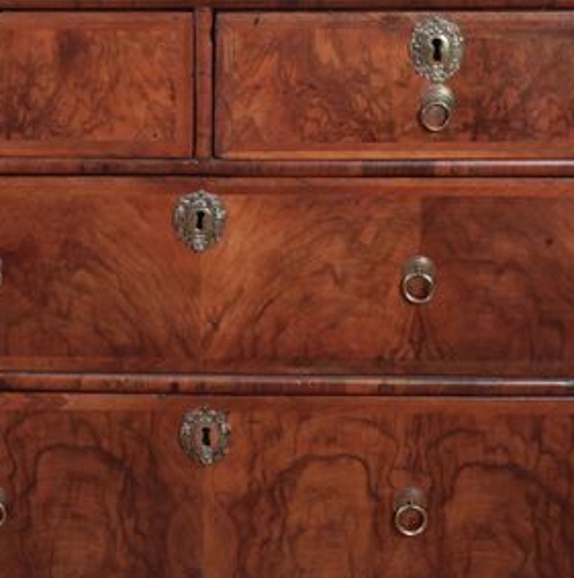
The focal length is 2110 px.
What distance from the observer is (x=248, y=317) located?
2336mm

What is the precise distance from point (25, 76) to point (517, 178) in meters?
0.54

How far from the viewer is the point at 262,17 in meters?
2.23

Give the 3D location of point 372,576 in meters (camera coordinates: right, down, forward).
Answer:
(0.10, 0.33, 2.42)

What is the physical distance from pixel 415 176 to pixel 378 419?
0.93 feet

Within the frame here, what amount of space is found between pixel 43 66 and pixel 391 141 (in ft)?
1.25

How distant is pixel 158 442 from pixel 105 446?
6 cm

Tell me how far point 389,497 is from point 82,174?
0.51 meters

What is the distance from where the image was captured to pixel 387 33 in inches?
87.9

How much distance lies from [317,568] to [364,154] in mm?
489

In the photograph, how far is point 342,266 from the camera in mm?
2316

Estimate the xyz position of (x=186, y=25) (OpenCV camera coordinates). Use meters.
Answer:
(-0.11, -0.28, 2.23)

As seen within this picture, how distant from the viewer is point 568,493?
7.83 ft

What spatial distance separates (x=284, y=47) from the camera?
7.33ft

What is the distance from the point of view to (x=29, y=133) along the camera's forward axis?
2265mm

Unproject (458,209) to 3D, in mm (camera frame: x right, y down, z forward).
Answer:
(186, -86, 2295)

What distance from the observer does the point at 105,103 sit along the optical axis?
2.25 meters

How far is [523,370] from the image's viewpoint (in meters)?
2.35
